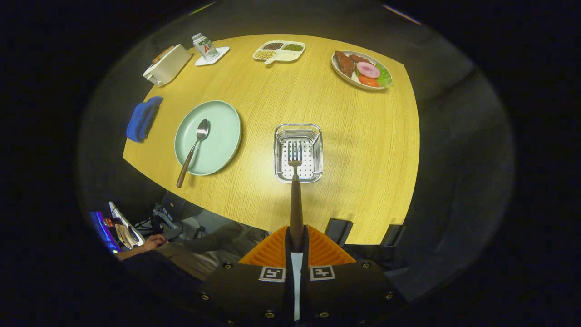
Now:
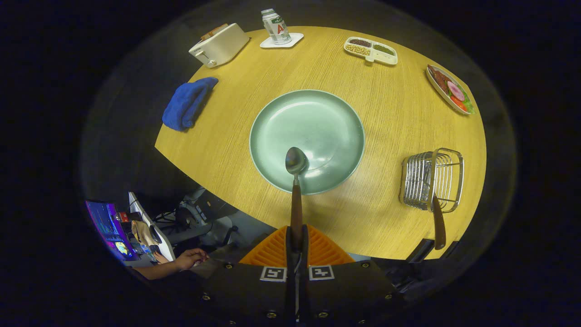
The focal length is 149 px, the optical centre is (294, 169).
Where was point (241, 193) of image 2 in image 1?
[176, 182]
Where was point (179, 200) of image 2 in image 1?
[151, 208]
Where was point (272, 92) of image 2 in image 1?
[193, 105]
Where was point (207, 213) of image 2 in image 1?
[172, 214]
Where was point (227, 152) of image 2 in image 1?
[167, 154]
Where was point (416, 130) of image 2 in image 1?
[299, 114]
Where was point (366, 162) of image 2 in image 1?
[248, 147]
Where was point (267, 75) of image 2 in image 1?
[192, 91]
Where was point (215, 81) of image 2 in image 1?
[160, 99]
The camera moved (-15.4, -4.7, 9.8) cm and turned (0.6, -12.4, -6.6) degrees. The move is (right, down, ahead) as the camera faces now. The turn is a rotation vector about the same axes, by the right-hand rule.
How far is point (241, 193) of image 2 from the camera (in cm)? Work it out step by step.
Same point in image 1: (176, 182)
Lens distortion: too large to triangulate
Estimated depth ≈ 29.8 cm
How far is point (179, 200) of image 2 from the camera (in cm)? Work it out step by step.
Same point in image 1: (151, 208)
Lens distortion: too large to triangulate
Estimated depth ≈ 107.6 cm
